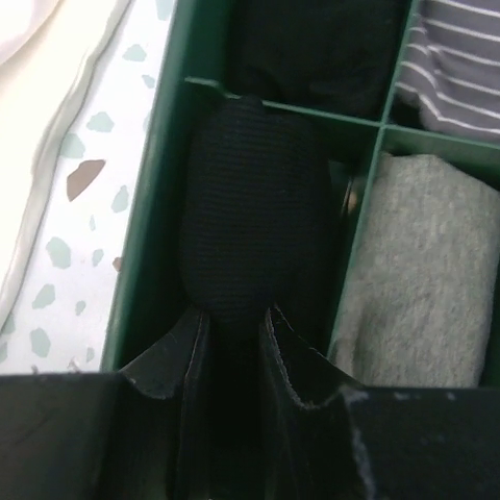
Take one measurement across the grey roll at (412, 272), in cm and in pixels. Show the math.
Real span ≈ 5.0 cm
Endpoints: (350, 260), (494, 288)
Span in the image = √((494 − 350)² + (288 − 260)²) = 147 px
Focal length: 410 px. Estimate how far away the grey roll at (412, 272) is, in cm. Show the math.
Distance = focal length × real span ÷ span in the image = 410 × 5.0 ÷ 147 = 13.9 cm
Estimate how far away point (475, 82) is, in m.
0.13
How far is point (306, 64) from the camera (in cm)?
12.9
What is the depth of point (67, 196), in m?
0.21
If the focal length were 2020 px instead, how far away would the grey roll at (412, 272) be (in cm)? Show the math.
Distance = focal length × real span ÷ span in the image = 2020 × 5.0 ÷ 147 = 68.7 cm
